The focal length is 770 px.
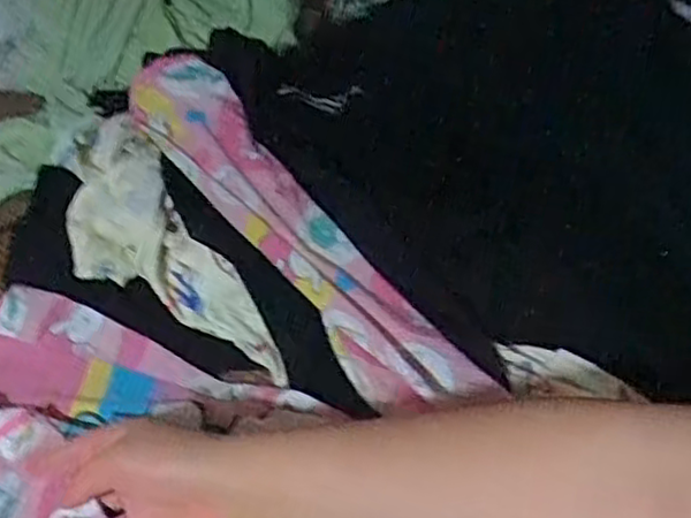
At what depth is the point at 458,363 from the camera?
50.4 cm

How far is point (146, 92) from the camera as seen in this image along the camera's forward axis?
2.022 ft

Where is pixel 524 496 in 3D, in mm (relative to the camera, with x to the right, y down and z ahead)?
(75, 100, 329)

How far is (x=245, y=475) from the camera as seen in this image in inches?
15.56

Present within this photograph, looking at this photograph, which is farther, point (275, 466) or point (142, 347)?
point (142, 347)

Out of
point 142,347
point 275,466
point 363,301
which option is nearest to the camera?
point 275,466

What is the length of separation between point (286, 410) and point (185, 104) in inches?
9.71

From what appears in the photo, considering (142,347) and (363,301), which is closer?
(363,301)

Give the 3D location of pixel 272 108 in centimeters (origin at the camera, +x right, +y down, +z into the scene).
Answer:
(-6.3, -12.9, 66.2)

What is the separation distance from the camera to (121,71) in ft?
2.86

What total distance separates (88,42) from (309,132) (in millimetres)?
351

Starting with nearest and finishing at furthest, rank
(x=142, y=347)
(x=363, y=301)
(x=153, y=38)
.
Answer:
(x=363, y=301) < (x=142, y=347) < (x=153, y=38)

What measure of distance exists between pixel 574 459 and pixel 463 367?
0.18 meters

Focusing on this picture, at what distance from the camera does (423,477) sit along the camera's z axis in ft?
1.17

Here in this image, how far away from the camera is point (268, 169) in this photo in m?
0.57

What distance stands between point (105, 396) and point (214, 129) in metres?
0.21

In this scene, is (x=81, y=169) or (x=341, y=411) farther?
(x=81, y=169)

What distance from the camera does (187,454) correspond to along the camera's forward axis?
1.329 feet

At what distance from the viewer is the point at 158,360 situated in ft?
1.86

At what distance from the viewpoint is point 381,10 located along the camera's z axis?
2.753ft

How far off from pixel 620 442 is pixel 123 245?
1.293ft

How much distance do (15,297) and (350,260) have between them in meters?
0.26

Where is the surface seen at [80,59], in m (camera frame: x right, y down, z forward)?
(-0.297, -0.223, 0.853)
